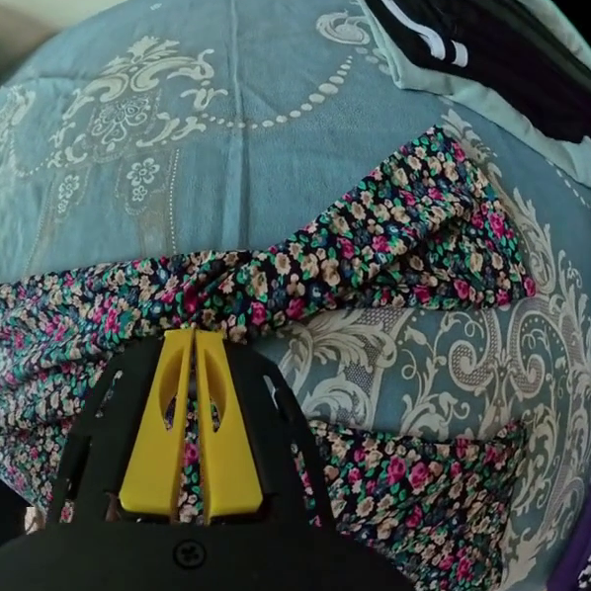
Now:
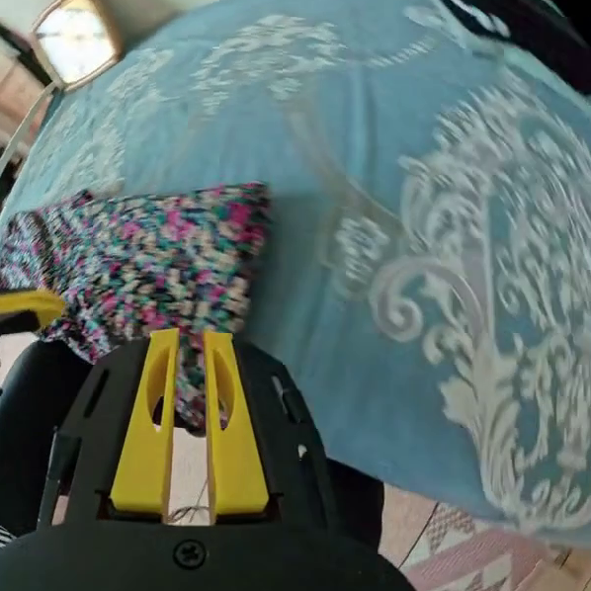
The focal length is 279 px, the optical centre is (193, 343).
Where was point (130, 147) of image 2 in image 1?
out of view
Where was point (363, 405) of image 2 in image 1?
hidden
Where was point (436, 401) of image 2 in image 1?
hidden
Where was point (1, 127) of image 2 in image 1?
out of view
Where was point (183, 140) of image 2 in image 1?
[38, 253]
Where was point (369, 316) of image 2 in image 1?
hidden
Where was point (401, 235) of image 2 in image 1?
hidden
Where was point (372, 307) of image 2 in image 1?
hidden
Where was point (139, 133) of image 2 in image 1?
out of view
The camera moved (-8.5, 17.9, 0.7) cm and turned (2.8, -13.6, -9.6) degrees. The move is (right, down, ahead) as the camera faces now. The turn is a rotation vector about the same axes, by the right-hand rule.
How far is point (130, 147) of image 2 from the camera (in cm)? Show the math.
Match in image 1: out of view, so can't triangulate
Depth ≈ 43.9 cm
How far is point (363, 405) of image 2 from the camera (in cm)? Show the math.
Match in image 1: hidden, so can't triangulate
Depth ≈ 18.3 cm
